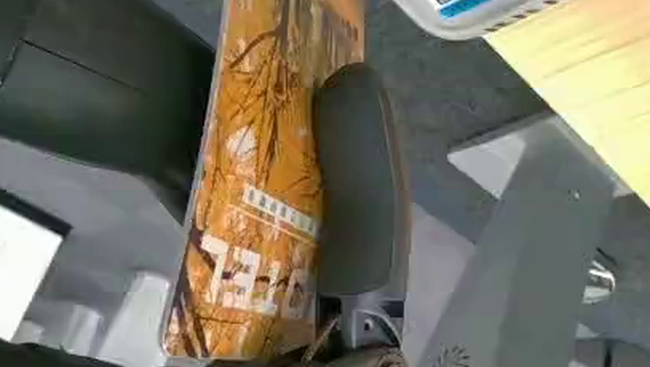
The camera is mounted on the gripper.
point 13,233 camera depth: 2.37 m
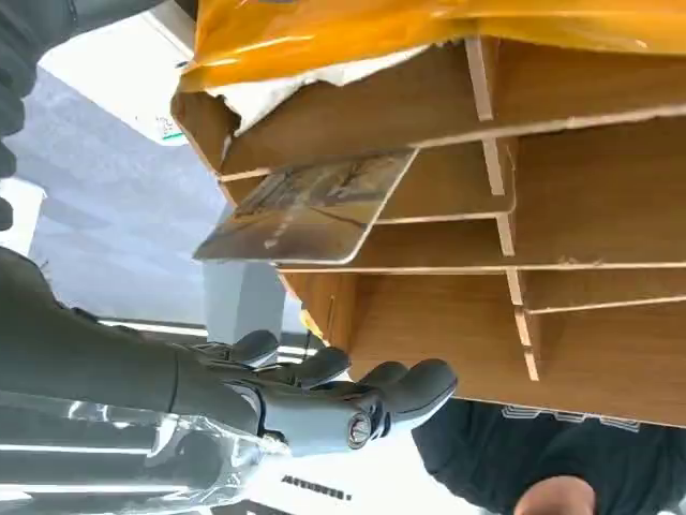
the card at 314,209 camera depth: 0.13 m
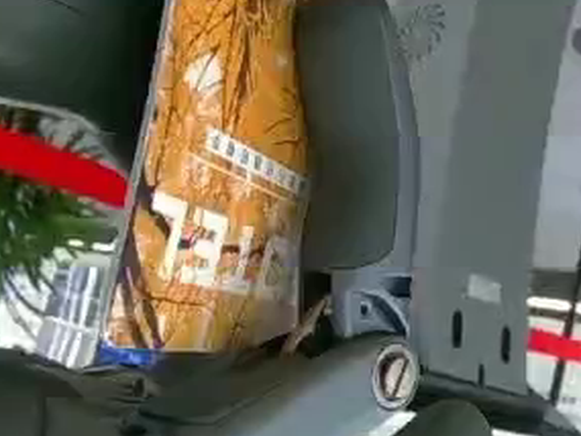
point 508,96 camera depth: 1.21 m
